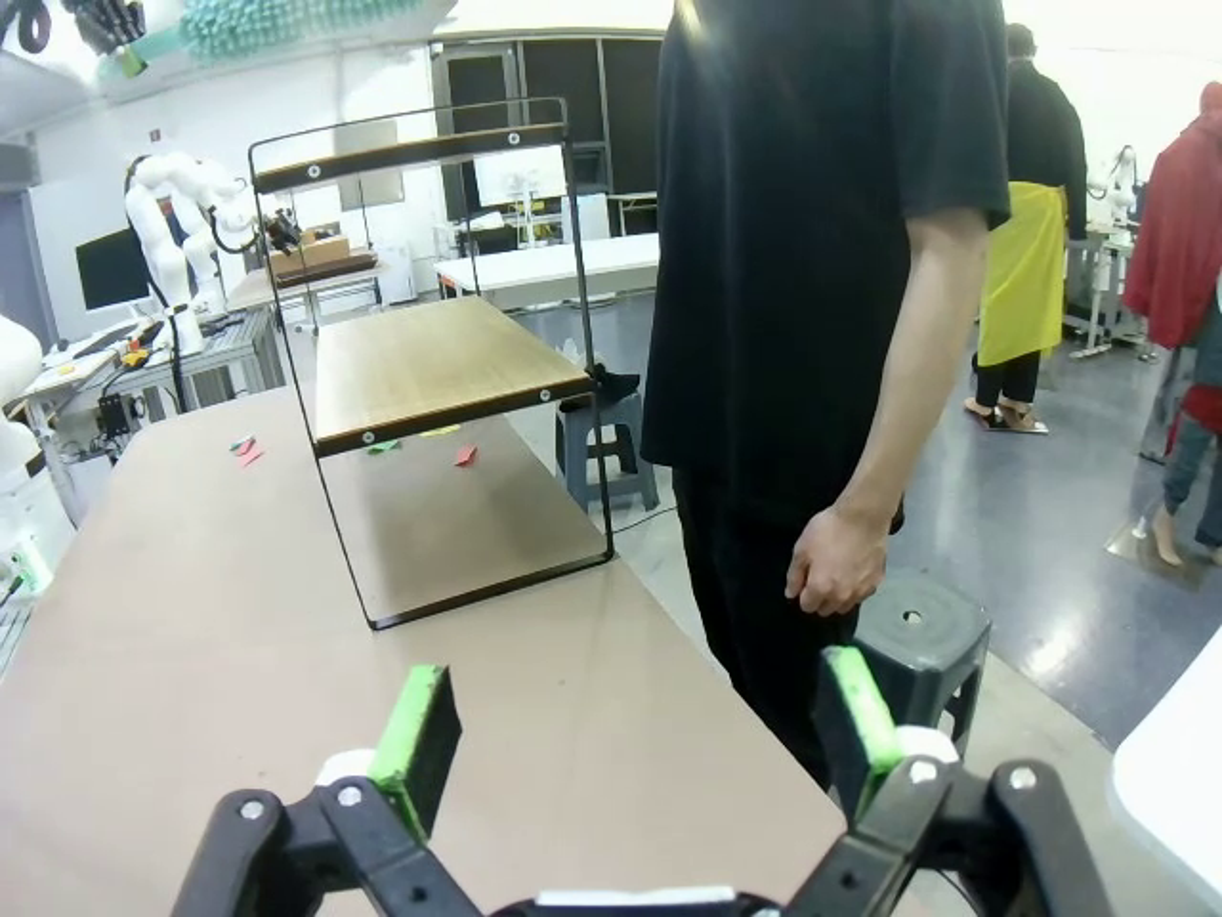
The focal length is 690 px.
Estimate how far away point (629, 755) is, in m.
0.39
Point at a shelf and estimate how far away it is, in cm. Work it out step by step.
Position in the image: (430, 363)
Opposite edges: (315, 393), (540, 341)
Size in pixels = √((540 − 315)² + (393 − 341)²) = 231 px
True size ≈ 20.2 cm
Distance = focal length × true size ÷ size in pixels = 690 × 20.2 ÷ 231 = 60.3 cm
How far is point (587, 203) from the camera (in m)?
5.31
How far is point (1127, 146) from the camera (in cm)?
341.2
